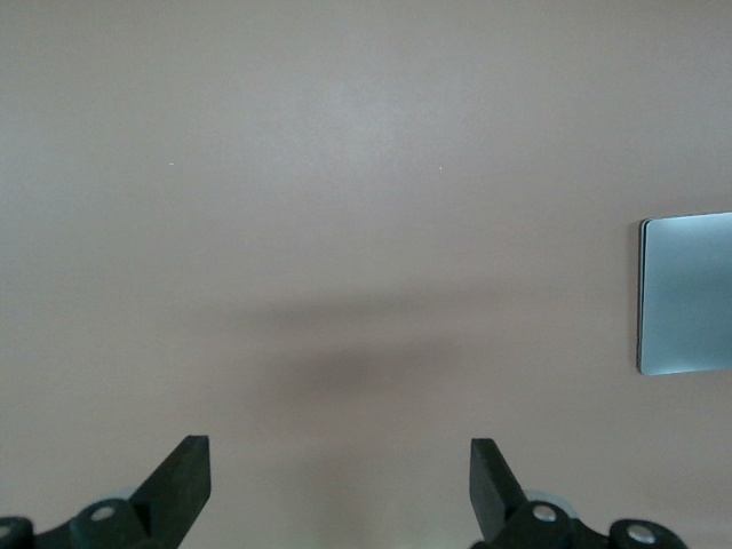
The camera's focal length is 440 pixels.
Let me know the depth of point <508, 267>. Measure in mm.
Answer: It's 566 millimetres away.
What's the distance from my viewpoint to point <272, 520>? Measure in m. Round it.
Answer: Close to 0.62 metres.
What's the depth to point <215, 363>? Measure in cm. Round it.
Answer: Roughly 58 centimetres.
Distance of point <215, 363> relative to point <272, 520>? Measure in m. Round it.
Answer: Approximately 0.24 metres.
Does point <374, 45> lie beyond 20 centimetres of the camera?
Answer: yes
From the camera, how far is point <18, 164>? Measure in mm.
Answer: Looks like 535 millimetres.
